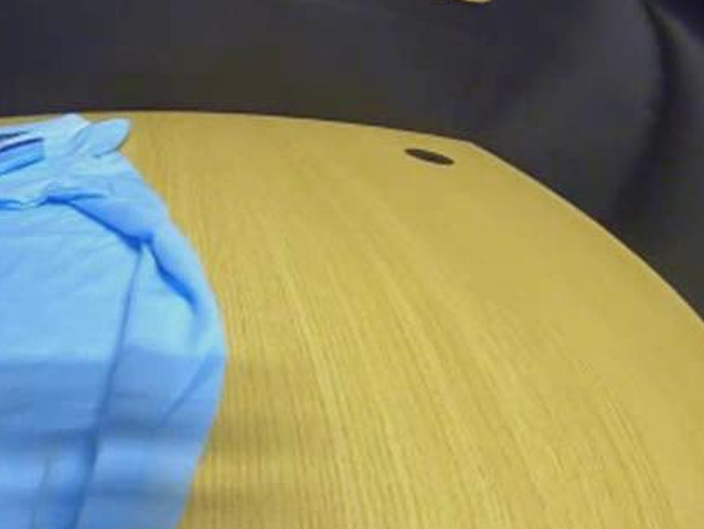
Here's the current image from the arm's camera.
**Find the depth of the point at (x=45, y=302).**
23 centimeters

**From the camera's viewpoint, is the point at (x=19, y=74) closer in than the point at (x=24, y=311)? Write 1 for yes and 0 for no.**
0

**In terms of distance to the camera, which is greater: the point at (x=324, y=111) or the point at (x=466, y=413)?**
the point at (x=324, y=111)

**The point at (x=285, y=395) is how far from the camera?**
21 centimeters

